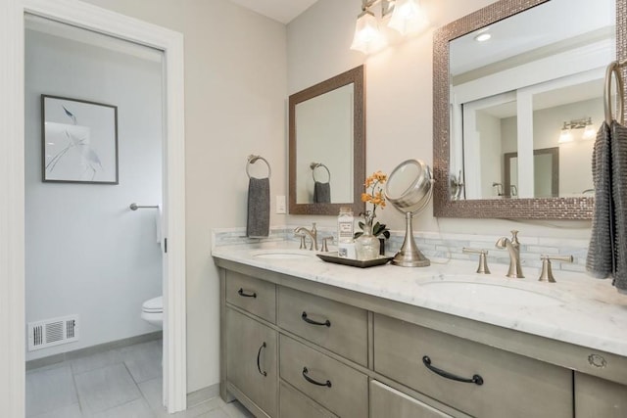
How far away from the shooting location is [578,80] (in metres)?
1.13

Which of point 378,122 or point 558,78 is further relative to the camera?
point 378,122

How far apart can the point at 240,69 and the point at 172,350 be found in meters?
1.72

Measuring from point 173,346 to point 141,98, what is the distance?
207cm

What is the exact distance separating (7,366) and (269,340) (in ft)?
3.73

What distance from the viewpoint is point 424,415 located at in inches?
36.2

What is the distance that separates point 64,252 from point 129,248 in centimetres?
43

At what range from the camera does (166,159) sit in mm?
1861

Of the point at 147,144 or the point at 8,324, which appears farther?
the point at 147,144

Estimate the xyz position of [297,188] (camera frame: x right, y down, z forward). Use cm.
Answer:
(-11, -14, 226)

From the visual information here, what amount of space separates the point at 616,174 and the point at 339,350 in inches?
36.3

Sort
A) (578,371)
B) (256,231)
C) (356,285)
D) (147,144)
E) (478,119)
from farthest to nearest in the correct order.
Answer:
1. (147,144)
2. (256,231)
3. (478,119)
4. (356,285)
5. (578,371)

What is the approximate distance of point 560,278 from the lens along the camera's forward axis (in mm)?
1129

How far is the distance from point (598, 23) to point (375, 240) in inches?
41.7

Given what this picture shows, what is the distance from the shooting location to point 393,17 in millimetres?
1571

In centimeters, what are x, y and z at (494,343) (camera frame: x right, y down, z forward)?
(42, 31, 78)

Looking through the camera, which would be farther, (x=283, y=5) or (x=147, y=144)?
(x=147, y=144)

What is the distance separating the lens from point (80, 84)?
2.55 meters

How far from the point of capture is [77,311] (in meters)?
2.49

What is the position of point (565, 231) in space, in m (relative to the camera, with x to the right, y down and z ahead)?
(0.87, 0.08, 1.16)

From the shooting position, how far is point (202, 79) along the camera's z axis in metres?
1.97

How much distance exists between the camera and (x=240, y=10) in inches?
84.6

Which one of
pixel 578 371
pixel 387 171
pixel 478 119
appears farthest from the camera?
pixel 387 171
